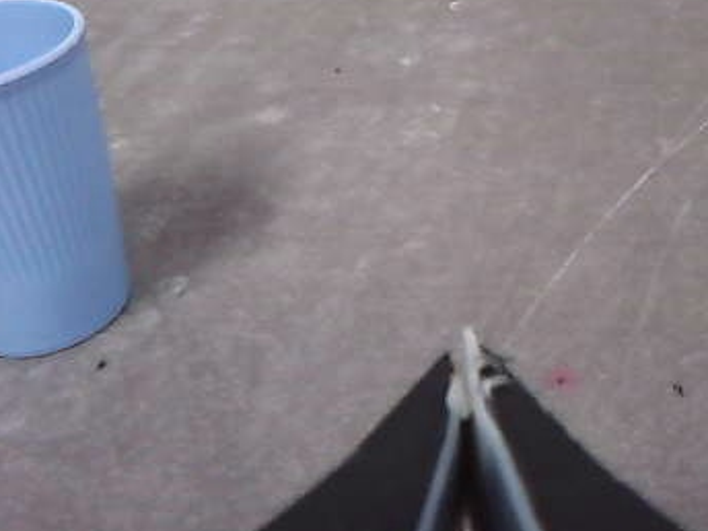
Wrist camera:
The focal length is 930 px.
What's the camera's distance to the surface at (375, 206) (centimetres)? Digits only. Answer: 39.8
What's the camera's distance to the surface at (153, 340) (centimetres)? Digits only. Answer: 34.9
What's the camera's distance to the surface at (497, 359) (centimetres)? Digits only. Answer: 31.2
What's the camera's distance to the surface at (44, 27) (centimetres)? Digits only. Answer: 31.6
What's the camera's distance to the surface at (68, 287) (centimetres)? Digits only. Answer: 32.5
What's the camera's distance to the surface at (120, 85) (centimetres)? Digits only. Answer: 53.5
